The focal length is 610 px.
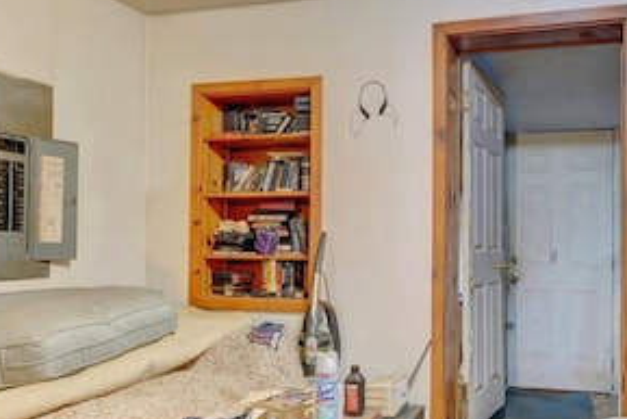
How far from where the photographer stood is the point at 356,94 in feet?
10.6

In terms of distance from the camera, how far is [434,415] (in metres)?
2.93

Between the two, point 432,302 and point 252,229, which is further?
point 252,229

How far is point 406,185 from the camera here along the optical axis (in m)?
3.11

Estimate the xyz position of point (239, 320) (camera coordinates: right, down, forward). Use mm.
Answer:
(-340, 554, 3107)

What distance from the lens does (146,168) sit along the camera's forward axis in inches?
148

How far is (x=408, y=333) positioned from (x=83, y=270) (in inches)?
67.0

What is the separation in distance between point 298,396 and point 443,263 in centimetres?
113

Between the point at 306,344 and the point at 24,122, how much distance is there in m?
1.65

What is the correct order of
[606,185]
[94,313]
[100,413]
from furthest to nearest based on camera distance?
[606,185]
[94,313]
[100,413]

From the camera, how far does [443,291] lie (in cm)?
301

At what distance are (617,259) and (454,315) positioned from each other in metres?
1.98

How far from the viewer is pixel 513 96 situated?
14.1 ft

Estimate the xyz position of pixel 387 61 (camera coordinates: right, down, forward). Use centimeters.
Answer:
(40, -76, 317)

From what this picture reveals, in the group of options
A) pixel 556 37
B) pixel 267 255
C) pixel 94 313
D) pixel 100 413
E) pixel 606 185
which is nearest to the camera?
pixel 100 413

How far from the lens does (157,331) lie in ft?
8.78

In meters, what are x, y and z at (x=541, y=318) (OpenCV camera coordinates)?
(1.82, 0.86, 4.56)

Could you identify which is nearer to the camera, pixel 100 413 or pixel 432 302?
pixel 100 413

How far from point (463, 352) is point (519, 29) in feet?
5.63

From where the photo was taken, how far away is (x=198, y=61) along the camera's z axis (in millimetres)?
3670

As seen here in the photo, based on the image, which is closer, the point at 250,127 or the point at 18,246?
the point at 18,246

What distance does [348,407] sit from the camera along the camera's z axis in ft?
7.62

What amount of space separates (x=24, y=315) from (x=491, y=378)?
2602 millimetres
